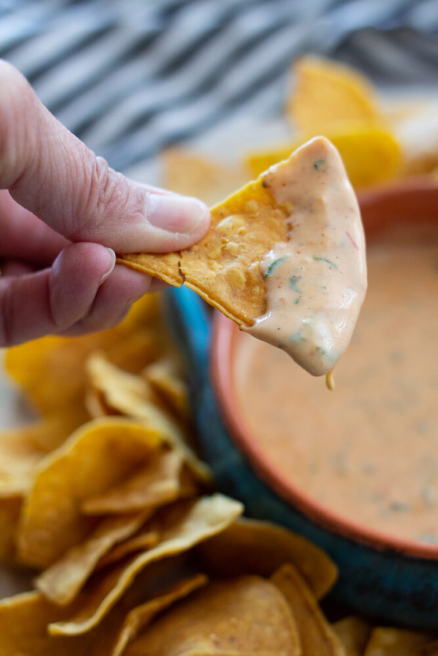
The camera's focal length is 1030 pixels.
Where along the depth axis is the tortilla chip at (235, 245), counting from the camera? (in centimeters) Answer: 23.0 centimeters.
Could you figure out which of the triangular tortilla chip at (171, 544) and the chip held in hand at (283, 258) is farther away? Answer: The triangular tortilla chip.
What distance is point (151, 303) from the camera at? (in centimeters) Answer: 36.6 centimeters.
